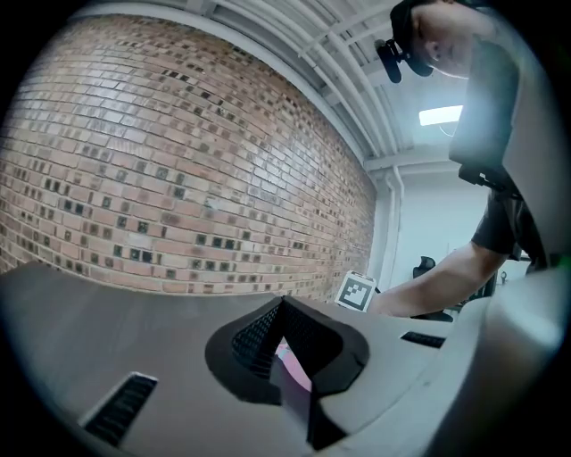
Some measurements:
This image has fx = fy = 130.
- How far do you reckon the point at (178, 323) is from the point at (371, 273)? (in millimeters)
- The distance is about 2651 millimeters.
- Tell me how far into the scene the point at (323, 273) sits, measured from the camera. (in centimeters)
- About 122.0 centimeters.
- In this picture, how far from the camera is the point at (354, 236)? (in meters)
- Around 1.661 meters.
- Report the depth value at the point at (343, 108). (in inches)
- Looks like 52.6 inches.
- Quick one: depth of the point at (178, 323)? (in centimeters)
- 29.3 centimeters from the camera.
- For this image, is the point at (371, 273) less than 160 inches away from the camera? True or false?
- true
